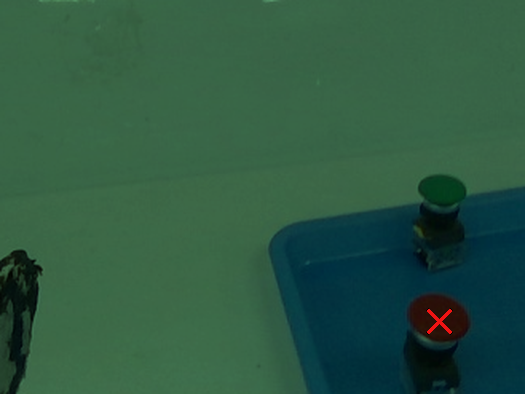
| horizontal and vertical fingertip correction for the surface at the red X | 110 millimetres right, then 234 millimetres down |
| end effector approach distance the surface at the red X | 201 millimetres |
